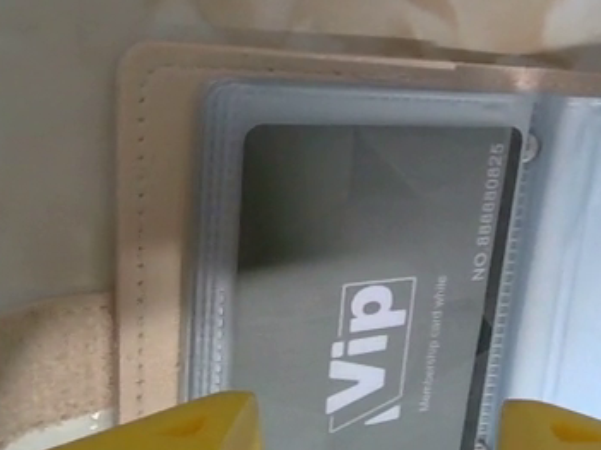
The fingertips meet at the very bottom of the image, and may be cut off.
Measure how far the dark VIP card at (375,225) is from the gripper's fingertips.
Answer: Approximately 3.9 cm.
